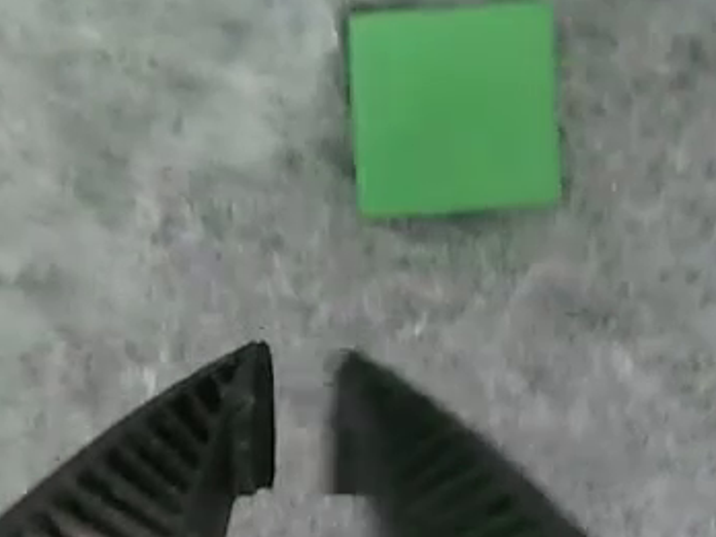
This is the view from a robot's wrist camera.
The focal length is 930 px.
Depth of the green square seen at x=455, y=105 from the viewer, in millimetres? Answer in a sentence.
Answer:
From the viewpoint of this photo, the green square seen at x=455, y=105 is 163 millimetres away.
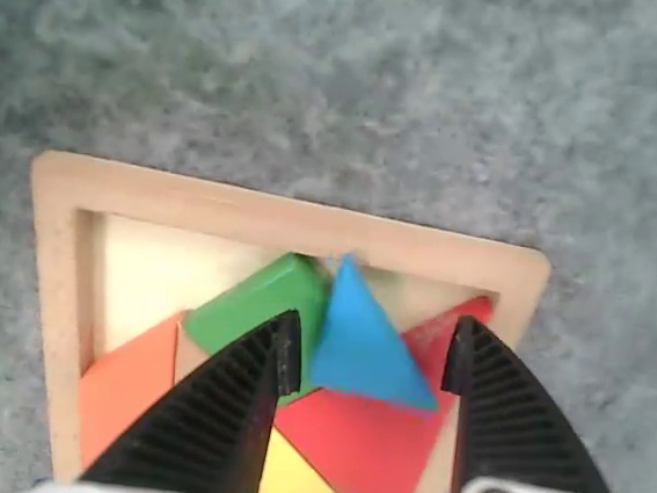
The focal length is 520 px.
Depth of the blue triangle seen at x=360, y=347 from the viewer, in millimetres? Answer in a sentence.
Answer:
From the viewpoint of this photo, the blue triangle seen at x=360, y=347 is 130 millimetres away.
